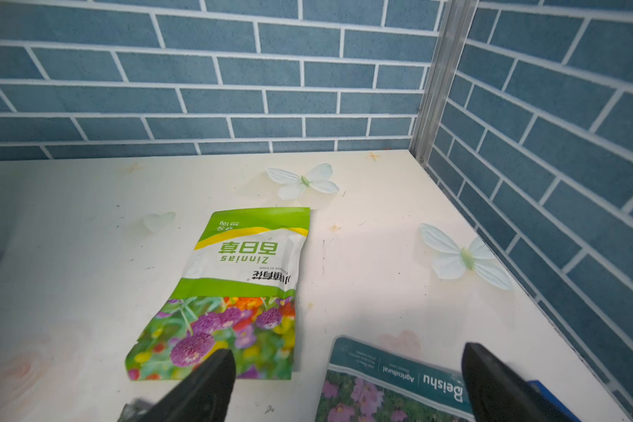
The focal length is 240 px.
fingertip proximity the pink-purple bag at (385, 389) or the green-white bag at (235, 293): pink-purple bag
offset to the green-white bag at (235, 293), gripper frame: left 3.8 inches, then down 2.5 inches, then forward 3.9 inches
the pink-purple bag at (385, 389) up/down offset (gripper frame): down 3.7 inches
